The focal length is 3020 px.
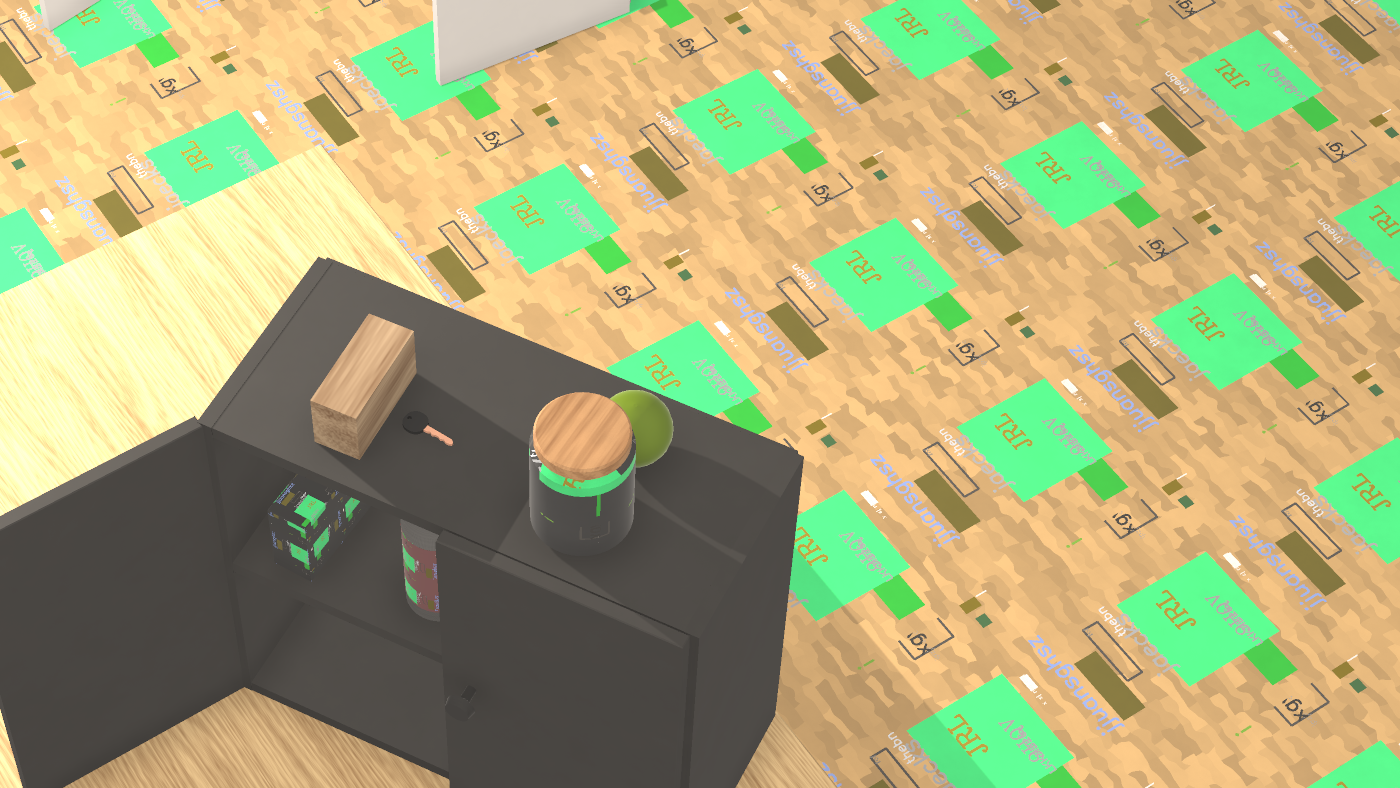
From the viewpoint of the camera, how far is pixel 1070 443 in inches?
157.24

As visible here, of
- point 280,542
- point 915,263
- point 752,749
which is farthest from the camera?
point 915,263

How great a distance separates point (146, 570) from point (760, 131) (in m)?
1.768

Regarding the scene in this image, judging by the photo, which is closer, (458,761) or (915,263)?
(458,761)

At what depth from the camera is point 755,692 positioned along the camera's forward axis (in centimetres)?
283.2

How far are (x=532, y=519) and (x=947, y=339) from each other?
5.312 ft

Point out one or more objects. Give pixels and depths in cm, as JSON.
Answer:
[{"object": "key", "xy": [422, 426], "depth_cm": 262.5}, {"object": "jar", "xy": [582, 474], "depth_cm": 245.8}]

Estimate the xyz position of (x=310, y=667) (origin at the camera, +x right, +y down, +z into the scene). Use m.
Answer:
(-0.383, 0.269, 2.971)

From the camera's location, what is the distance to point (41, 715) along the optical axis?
2.783 m

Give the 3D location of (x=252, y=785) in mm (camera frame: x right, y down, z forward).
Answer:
(-430, 376, 2906)

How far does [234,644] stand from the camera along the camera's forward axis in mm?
2902

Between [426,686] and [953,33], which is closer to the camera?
[426,686]

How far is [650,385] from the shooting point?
402.5 cm

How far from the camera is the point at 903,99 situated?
435.1 cm

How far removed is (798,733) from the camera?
371.4 cm

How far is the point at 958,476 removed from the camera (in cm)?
395.5

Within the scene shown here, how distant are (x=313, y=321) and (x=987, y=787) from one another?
4.335 feet

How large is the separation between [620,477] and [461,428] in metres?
0.211
